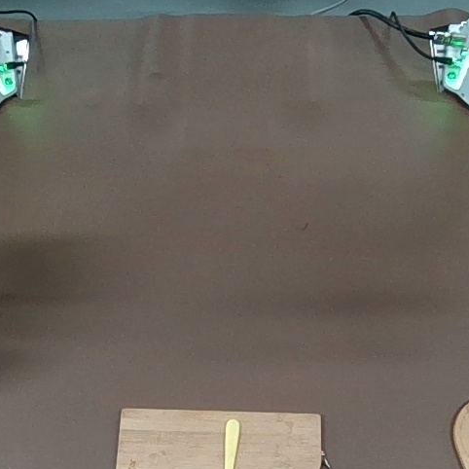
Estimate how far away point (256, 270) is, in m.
1.166
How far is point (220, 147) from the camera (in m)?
1.247
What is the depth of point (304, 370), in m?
1.099
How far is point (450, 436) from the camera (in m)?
1.051
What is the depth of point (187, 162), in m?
1.238
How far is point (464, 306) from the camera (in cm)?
113.4
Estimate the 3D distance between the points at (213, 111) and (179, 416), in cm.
61.8
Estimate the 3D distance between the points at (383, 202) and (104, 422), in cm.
65.1
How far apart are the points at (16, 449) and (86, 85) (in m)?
0.741
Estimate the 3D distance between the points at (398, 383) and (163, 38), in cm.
85.2
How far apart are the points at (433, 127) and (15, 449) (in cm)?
98.5
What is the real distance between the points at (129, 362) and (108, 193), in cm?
34.3
